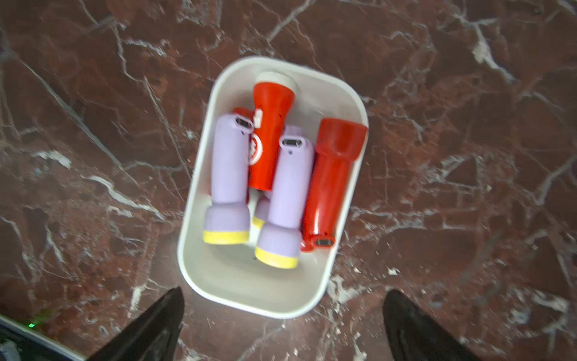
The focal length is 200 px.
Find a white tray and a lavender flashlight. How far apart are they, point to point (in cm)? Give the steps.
White tray: at (225, 273), depth ≈ 25.8 cm
Lavender flashlight: at (227, 220), depth ≈ 19.0 cm
Gap in the image plane ≈ 7.9 cm
Depth gap = 25.8 − 19.0 = 6.8 cm
Straight-line distance = √(gap in the image plane² + depth gap²) = √(7.9² + 6.8²) = 10.4 cm
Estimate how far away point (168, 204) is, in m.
0.28
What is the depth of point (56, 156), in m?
0.28
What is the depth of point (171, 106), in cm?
27.2
